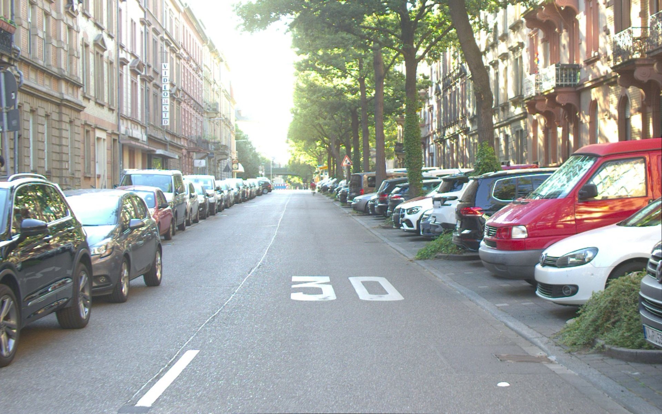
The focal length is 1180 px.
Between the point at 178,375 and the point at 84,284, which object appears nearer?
the point at 178,375

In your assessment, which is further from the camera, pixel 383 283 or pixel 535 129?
pixel 535 129

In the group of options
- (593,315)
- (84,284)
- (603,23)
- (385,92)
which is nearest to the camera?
(593,315)

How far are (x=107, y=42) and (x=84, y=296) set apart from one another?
4278 centimetres

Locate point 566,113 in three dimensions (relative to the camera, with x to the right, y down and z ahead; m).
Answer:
(9.70, -3.63, 48.24)

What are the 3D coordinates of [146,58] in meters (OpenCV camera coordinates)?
(-10.17, -7.95, 65.76)

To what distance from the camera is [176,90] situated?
78.6m

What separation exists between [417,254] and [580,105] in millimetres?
23044

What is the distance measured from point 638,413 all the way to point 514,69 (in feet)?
179

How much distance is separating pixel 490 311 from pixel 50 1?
31.5m

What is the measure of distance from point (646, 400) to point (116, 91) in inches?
1983

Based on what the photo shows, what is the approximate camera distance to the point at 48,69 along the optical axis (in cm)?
4202

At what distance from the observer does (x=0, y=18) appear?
3074cm

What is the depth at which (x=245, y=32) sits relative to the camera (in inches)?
1376

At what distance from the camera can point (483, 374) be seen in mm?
9667

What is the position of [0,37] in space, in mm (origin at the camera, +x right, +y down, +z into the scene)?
(-8525, -4251, 30675)

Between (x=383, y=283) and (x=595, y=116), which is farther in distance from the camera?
(x=595, y=116)

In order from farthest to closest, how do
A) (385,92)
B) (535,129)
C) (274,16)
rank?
1. (385,92)
2. (535,129)
3. (274,16)

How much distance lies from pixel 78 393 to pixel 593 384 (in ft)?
13.0

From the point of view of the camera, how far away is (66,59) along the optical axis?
149 feet

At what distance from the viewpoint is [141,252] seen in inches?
622

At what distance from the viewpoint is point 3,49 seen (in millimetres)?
30509

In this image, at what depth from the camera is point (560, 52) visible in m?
50.2
